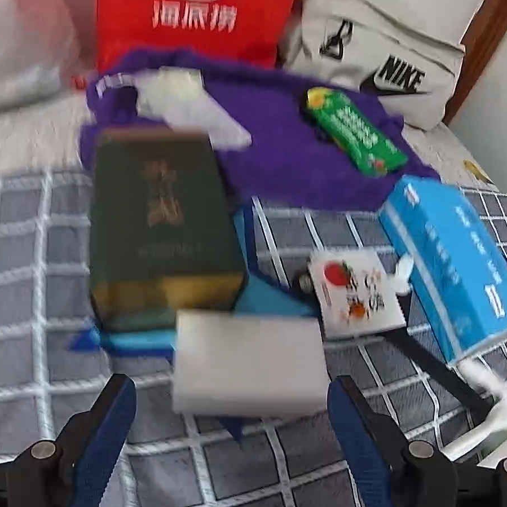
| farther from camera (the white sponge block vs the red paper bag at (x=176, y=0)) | the red paper bag |
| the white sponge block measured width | 55 millimetres |
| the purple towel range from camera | 262 millimetres |
